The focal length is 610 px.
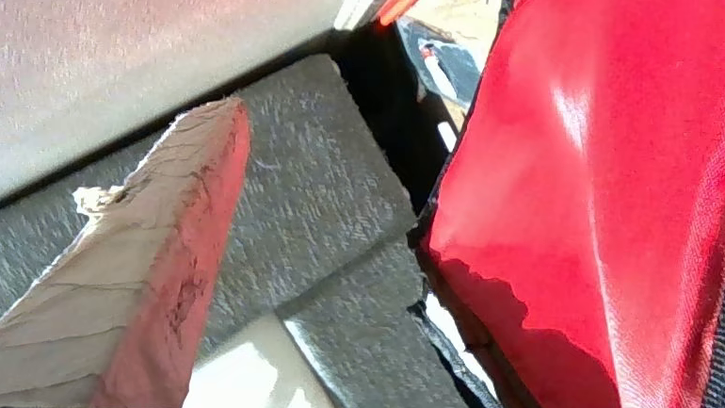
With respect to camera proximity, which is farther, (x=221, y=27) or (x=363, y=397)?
(x=363, y=397)

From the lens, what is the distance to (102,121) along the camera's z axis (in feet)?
1.83

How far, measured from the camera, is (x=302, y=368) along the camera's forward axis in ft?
2.66

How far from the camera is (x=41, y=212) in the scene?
725 mm

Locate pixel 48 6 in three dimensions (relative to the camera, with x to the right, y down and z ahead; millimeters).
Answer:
(-121, -77, 243)

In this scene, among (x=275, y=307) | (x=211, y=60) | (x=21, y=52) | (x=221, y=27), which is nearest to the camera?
(x=21, y=52)

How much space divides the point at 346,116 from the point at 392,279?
8.75 inches

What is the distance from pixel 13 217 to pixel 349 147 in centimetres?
38.2

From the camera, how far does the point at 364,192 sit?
2.491 feet

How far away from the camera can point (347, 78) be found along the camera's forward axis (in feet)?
2.59

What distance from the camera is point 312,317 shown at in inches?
31.53

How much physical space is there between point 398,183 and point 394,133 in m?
0.08

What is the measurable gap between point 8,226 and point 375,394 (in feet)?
1.57

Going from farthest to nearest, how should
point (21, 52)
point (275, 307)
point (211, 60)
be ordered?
point (275, 307) → point (211, 60) → point (21, 52)

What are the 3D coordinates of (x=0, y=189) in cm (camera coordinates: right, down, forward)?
(-36.7, -1.6, 66.2)

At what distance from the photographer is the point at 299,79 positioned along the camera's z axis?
73.6cm

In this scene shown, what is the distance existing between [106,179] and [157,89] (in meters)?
0.22

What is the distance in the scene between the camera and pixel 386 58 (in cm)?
79.3

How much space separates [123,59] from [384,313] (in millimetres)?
517

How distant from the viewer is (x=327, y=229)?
0.76m

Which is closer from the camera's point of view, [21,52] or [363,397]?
[21,52]

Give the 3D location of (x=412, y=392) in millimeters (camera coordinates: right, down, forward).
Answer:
(70, 250, 827)
